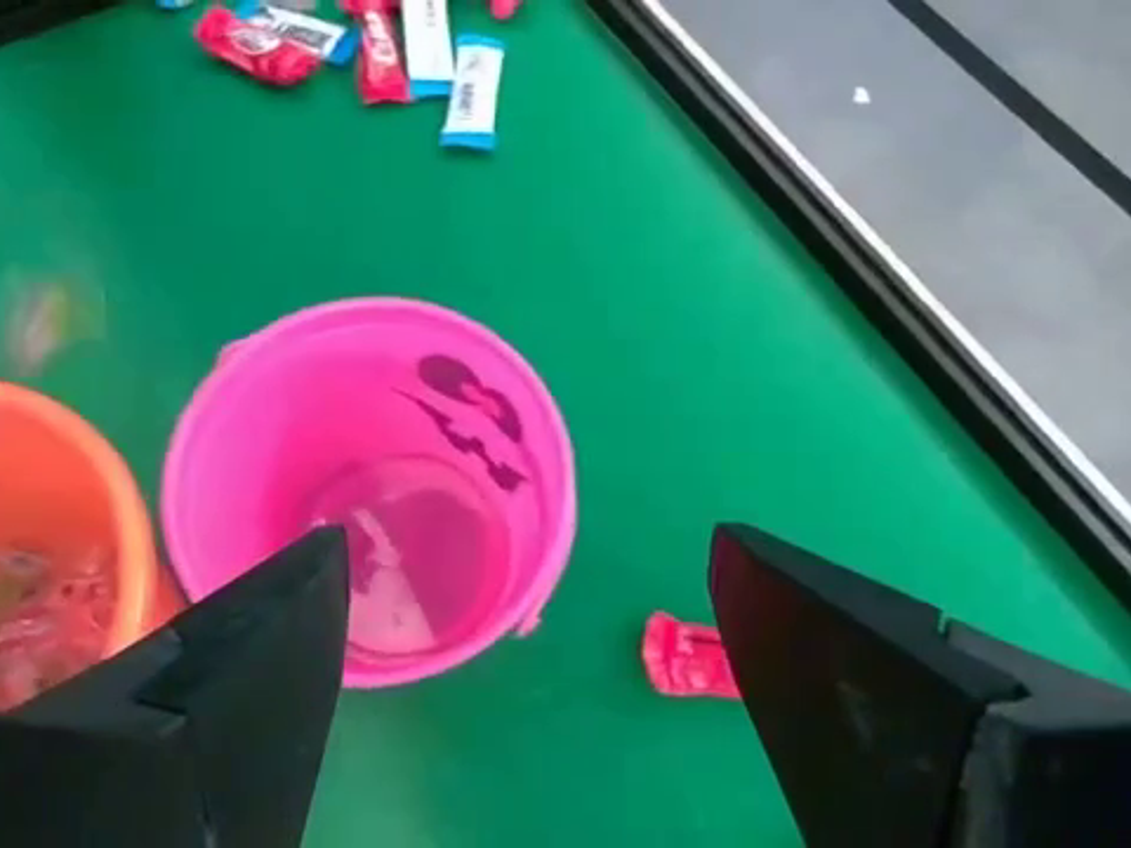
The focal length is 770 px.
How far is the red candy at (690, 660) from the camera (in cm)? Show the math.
Actual size ~ 3.2 cm
Edges: (689, 697), (692, 624)
Apparent size = sqrt((692 - 689)**2 + (697 - 624)**2) = 73 px
Distance from the camera = focal length * actual size / apparent size = 770 * 3.2 / 73 = 33.8 cm
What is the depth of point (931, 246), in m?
1.497
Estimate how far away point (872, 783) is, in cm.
7.2
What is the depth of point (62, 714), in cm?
5.8
